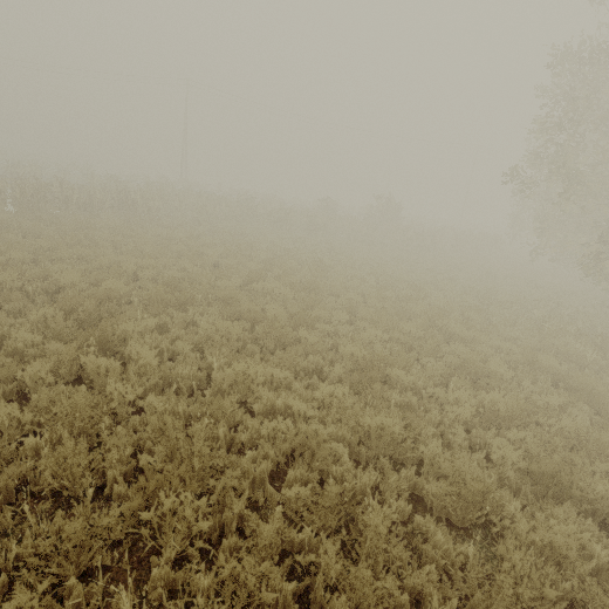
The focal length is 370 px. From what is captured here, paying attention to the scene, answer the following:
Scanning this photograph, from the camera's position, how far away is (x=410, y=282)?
52.4 ft

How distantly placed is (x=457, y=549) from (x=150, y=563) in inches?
127

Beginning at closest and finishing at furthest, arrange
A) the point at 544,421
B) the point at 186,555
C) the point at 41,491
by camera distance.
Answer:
the point at 186,555 → the point at 41,491 → the point at 544,421

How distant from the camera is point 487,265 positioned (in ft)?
81.8

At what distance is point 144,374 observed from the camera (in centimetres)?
627

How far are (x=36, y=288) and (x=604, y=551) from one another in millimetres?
11213

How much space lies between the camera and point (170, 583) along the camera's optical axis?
11.4ft

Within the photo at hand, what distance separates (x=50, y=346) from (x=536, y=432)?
8.07m

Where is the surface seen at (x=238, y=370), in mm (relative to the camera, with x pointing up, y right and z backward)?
(-1103, -1125, -6286)

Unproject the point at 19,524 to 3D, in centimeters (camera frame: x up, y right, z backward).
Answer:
(-223, -291, -376)

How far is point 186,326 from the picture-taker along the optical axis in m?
8.80

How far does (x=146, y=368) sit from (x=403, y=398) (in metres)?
4.58

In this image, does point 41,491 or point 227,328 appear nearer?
point 41,491

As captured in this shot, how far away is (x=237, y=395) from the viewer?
6.41 m

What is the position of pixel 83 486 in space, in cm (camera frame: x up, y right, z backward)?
(-205, -250, -419)

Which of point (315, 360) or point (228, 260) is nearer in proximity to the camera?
point (315, 360)

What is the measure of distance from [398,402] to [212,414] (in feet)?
10.1

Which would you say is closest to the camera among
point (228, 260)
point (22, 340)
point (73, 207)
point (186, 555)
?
point (186, 555)

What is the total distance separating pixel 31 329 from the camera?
695 centimetres

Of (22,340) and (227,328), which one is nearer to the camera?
(22,340)

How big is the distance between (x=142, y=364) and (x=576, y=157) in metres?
18.3

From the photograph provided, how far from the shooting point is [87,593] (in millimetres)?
3196

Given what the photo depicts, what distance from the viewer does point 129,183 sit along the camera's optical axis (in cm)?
2818
